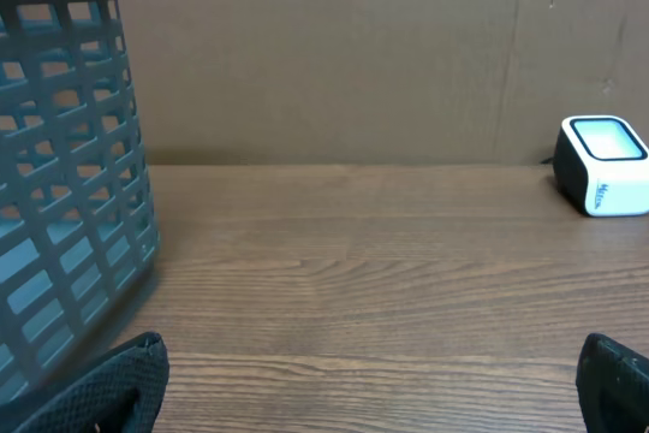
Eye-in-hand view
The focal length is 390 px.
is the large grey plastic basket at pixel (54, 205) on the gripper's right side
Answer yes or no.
no
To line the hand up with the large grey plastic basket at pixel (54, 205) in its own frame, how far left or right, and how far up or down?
left: 18.8 centimeters, down: 2.4 centimeters
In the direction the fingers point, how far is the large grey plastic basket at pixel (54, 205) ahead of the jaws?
roughly 14.2 centimeters
